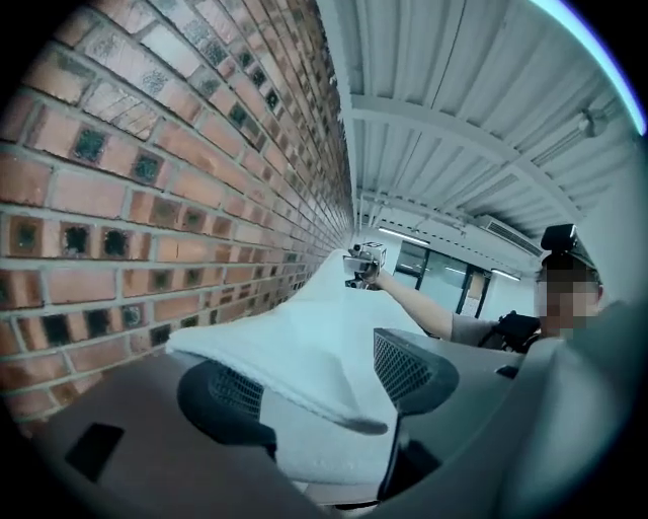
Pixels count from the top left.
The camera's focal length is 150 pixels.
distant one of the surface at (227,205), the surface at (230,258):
The surface at (230,258).
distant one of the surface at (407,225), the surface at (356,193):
The surface at (407,225).
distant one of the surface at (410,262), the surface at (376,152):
The surface at (410,262).
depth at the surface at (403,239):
4.11 m.
